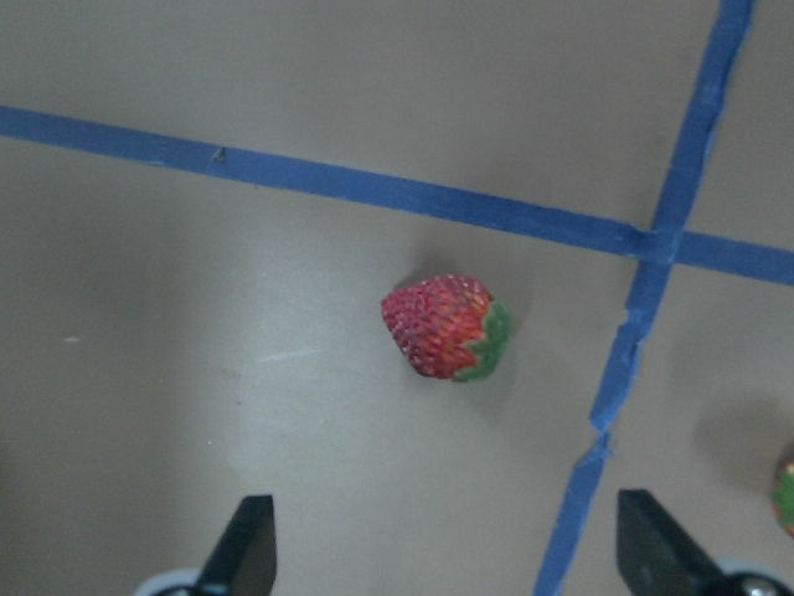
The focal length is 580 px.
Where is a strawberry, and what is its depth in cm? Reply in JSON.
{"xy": [448, 325], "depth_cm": 15.8}
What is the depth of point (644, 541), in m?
0.130
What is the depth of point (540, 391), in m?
0.188
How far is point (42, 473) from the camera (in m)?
0.226
